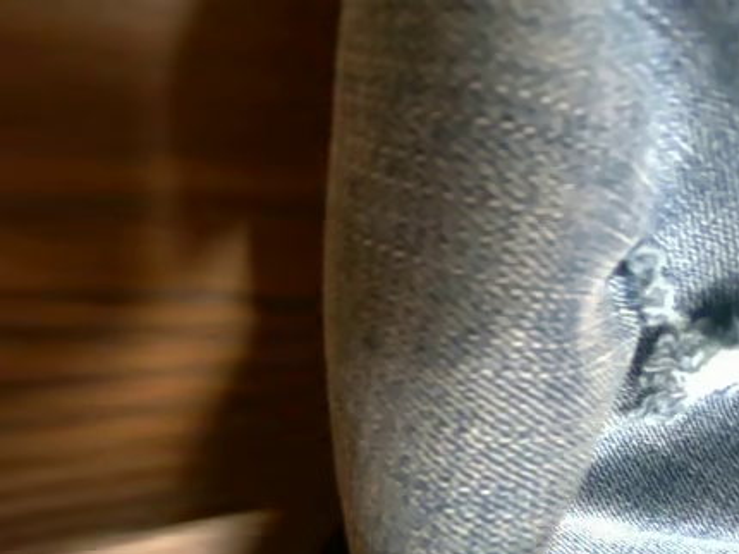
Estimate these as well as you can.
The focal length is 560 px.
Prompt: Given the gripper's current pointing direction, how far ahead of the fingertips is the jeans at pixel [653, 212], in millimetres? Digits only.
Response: 18

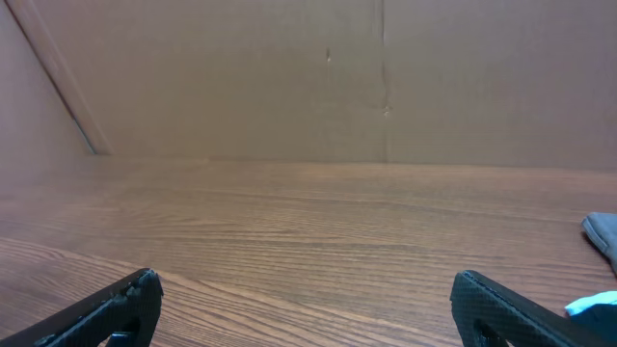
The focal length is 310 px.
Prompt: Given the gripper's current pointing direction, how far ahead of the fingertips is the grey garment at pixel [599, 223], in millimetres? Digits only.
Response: 230

